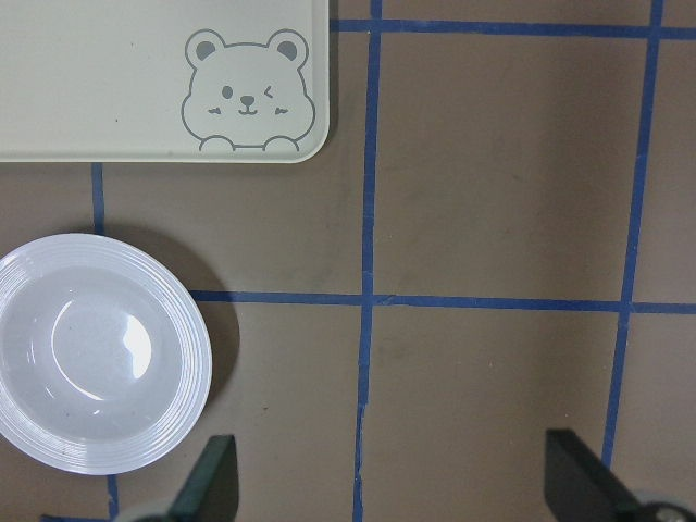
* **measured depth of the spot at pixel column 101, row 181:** 45.2 centimetres
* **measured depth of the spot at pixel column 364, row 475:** 49.6 centimetres
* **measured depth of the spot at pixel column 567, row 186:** 44.8 centimetres
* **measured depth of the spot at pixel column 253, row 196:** 45.2 centimetres
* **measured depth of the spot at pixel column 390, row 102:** 43.8 centimetres
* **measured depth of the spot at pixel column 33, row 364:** 46.7 centimetres
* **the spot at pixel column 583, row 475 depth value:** 12.2 centimetres
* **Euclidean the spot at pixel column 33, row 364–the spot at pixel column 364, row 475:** 33.2 centimetres
